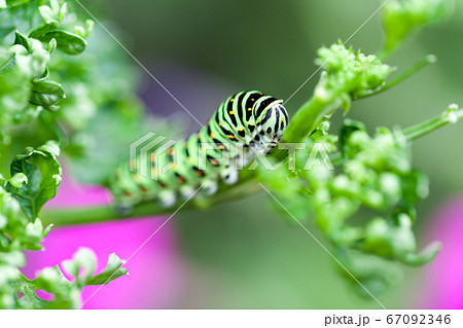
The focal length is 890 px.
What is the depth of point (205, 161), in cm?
14.3
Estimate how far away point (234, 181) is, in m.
0.129
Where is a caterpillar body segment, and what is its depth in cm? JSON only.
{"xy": [207, 152], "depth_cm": 14.1}
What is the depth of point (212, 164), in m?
0.141
